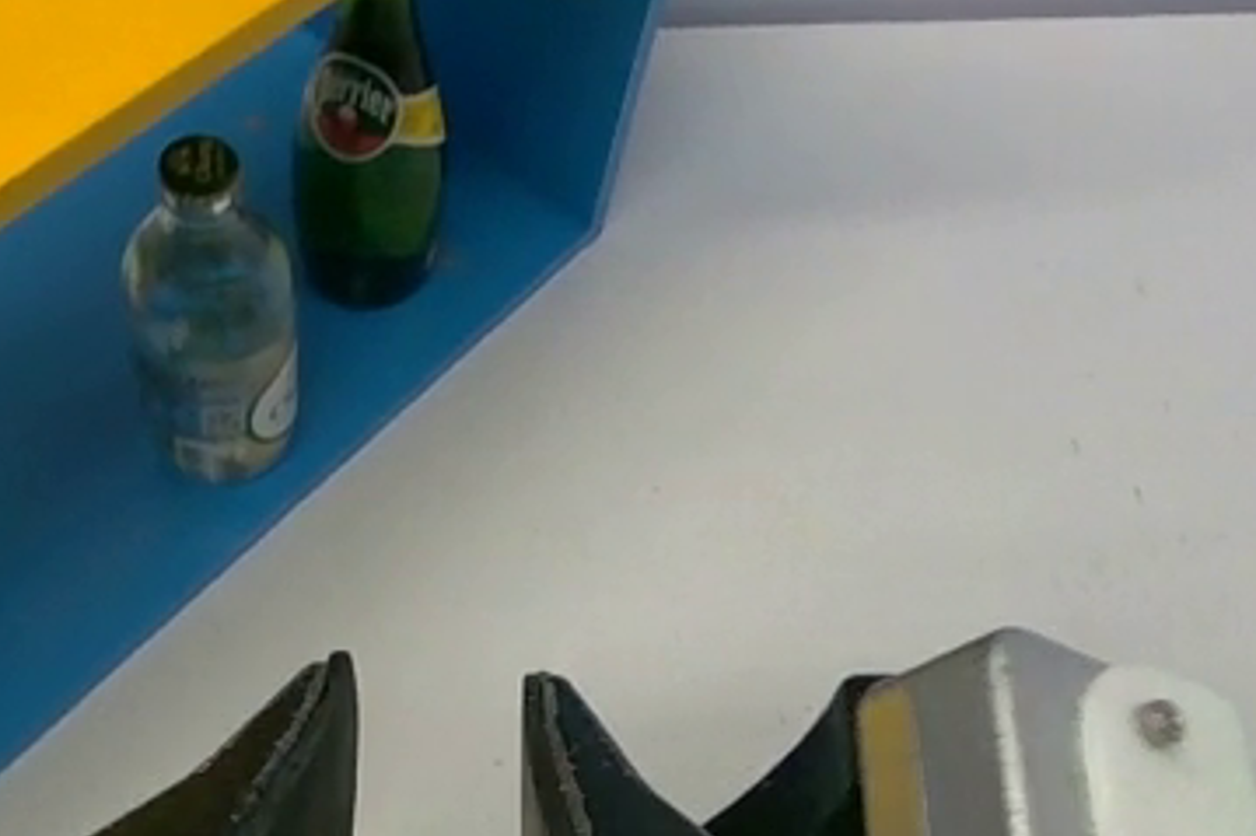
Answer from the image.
(1) What's the actual width across the soda bottle at (204,264)?
A) 8 inches
B) 1 inch
C) 2 inches
D) 4 inches
Solution: C
(2) Compute the depth of the soda bottle at (204,264) in camera coordinates.
A) 38 inches
B) 19 inches
C) 10 inches
D) 5 inches
Solution: B
(3) what's the real distance the soda bottle at (204,264) to the dark green bottle at (369,134)
A) 2 inches
B) 4 inches
Solution: B
